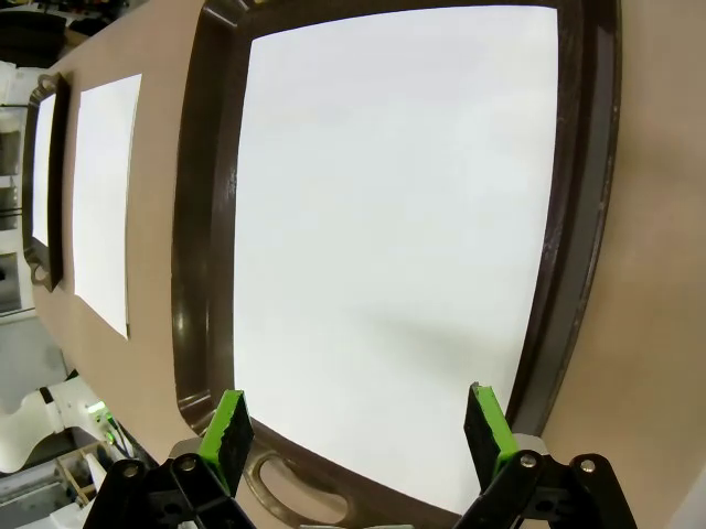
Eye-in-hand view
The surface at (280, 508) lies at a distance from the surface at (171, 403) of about 0.201 m.
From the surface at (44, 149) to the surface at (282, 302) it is 0.689 m.
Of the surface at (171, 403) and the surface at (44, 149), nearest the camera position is the surface at (171, 403).
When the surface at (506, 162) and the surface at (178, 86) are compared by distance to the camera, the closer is the surface at (506, 162).
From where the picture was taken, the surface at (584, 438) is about 0.175 m away.
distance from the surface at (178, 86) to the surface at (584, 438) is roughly 0.414 m
